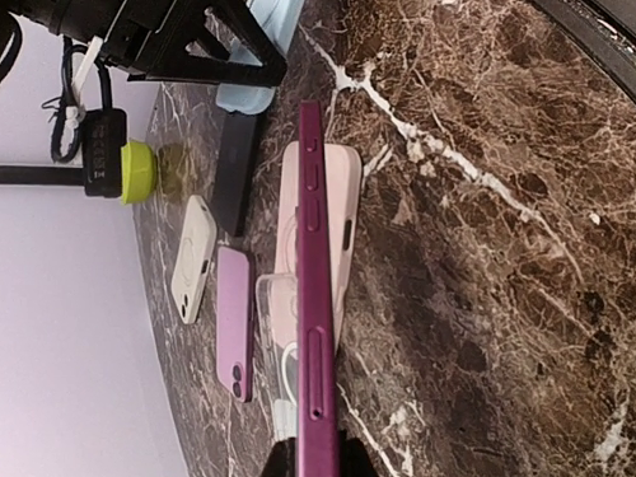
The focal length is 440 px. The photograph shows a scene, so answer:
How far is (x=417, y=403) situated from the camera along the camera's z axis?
22.3 centimetres

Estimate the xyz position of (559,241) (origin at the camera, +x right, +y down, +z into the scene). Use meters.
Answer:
(0.098, 0.002, 0.159)

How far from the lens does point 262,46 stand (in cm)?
22.7

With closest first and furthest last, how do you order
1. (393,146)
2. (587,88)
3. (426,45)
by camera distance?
(587,88), (426,45), (393,146)

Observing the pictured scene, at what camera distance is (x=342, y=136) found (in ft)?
0.90

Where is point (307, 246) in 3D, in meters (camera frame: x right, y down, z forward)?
(-0.003, 0.002, 0.103)

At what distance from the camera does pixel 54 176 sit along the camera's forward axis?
81.6 cm

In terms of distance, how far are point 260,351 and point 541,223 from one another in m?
0.28

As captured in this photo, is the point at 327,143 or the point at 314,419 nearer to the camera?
the point at 314,419

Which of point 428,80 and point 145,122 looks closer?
point 428,80

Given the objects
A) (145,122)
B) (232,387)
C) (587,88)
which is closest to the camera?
(587,88)

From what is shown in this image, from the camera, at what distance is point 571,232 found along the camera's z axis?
0.15 metres

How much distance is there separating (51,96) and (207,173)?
1.545 ft

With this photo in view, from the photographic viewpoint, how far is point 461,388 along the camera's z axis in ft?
0.66

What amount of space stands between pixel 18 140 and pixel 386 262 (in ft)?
2.74

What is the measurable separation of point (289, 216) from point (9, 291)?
64.7cm

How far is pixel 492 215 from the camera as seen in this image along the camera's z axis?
0.19 metres

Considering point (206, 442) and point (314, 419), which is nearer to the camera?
point (314, 419)

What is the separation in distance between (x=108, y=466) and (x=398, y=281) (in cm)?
60.4

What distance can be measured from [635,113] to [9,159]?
39.43 inches

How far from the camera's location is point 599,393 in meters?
0.14

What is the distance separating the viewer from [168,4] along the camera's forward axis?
191 mm

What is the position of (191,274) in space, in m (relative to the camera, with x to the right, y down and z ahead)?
(-0.146, 0.042, 0.489)
